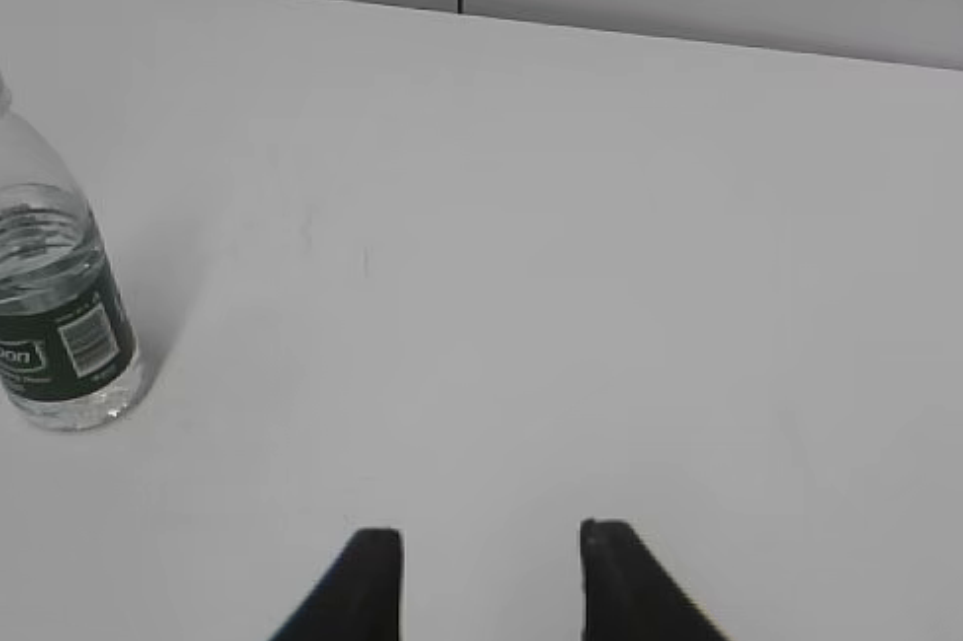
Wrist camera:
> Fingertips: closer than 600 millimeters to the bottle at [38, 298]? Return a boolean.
true
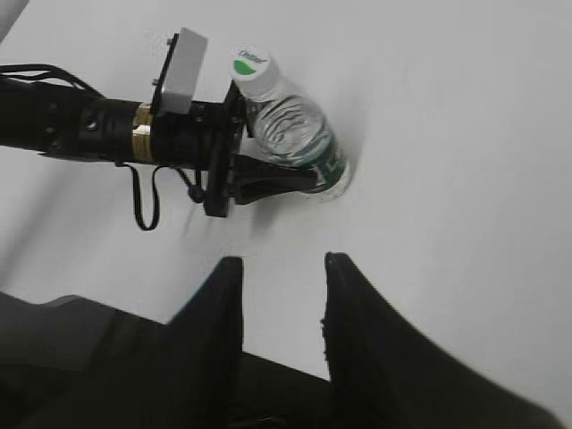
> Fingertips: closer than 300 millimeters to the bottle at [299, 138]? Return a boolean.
true
